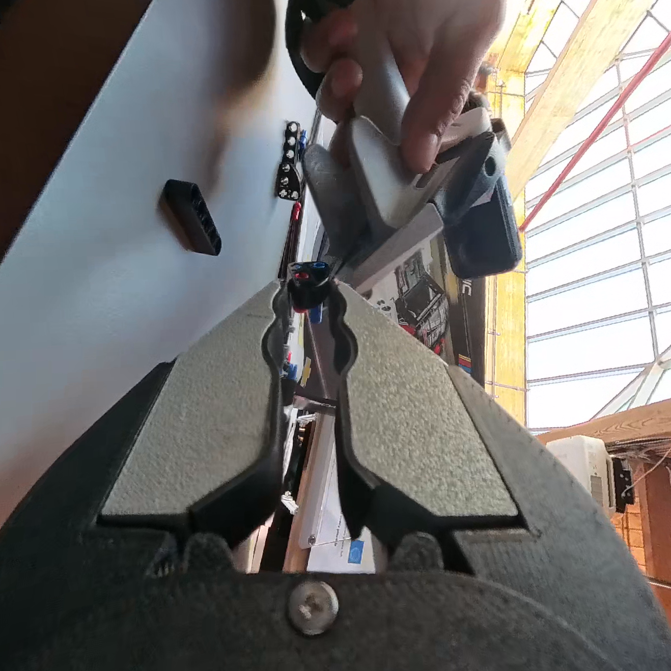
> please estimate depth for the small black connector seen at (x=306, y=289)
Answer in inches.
5 in
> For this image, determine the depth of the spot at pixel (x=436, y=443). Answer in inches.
3 in
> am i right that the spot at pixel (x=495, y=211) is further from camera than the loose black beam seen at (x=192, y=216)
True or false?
True
